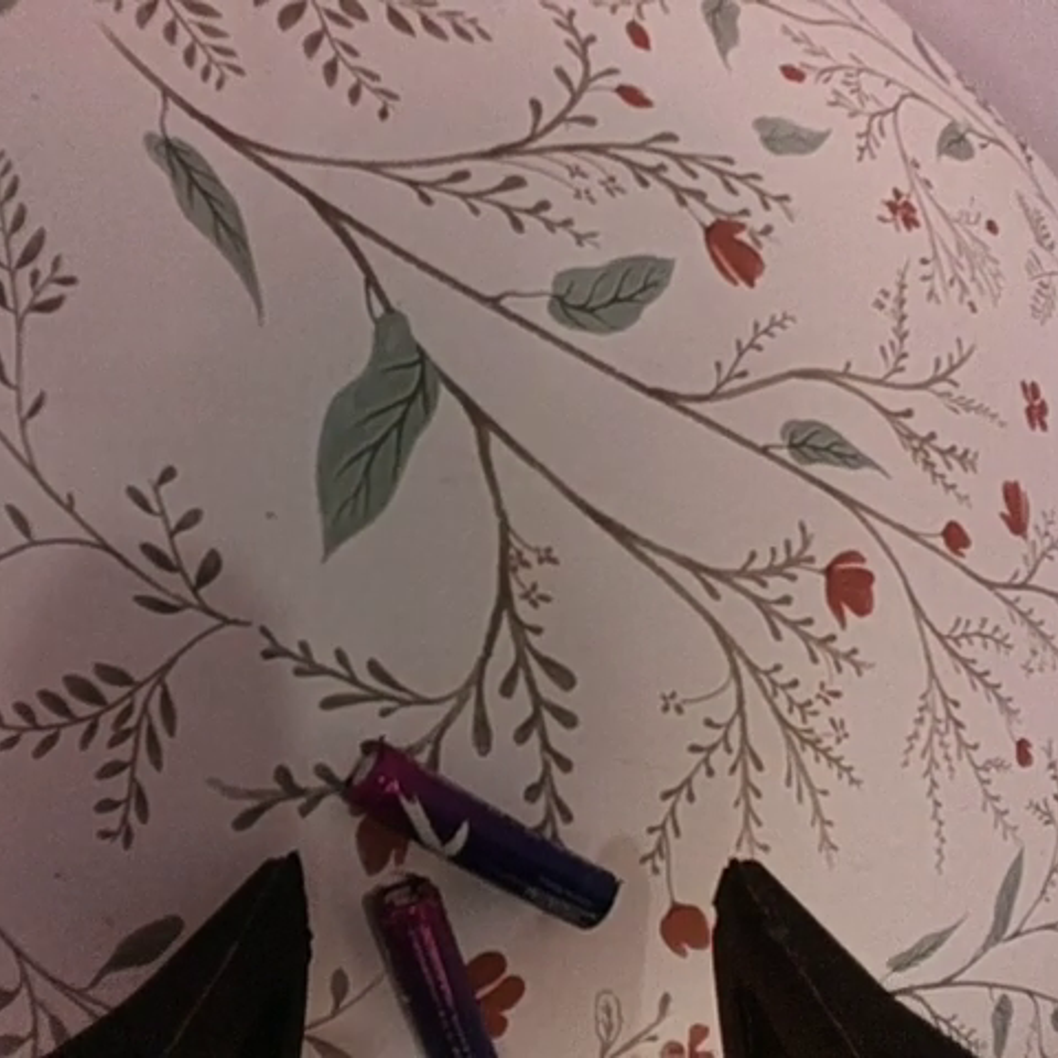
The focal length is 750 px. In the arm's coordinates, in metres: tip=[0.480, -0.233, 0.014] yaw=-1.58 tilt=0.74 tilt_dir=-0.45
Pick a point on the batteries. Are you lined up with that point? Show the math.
Batteries: at (483, 838)
Going straight down, the gripper lands at: (495, 889)
Error right in the image ≈ -0.002 m
Error up in the image ≈ 0.008 m
Image right, in the arm's axes = (cos(yaw), sin(yaw)) = (cos(-1.58), sin(-1.58)) = (-0.009, -1.000)
Image up, in the arm's axes = (-sin(yaw), cos(yaw)) = (1.000, -0.009)
Move = error right × image right + error up × image up = -0.002 × (-0.009, -1.000) + 0.008 × (1.000, -0.009) = (0.008, 0.002) m
New position = tip + move = (0.480, -0.233) + (0.008, 0.002) = (0.488, -0.231) m
Length of the move = √(0.008² + 0.002²) = 0.008 m
Lined up (within 0.02 m)? 0.008 < 0.02, so yes
